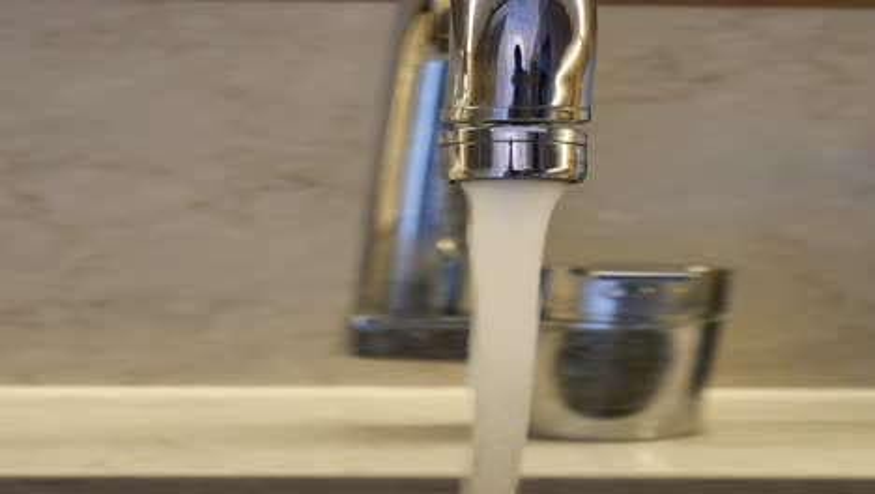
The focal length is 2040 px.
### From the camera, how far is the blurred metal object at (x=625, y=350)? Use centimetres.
Around 49.1cm

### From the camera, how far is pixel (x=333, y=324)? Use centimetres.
Around 57.2cm

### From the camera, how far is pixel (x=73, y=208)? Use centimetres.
Around 56.5cm

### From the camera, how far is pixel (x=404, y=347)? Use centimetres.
Around 49.2cm

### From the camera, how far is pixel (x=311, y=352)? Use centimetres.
Around 57.3cm

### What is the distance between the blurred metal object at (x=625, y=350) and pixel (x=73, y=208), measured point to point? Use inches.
Around 6.6in

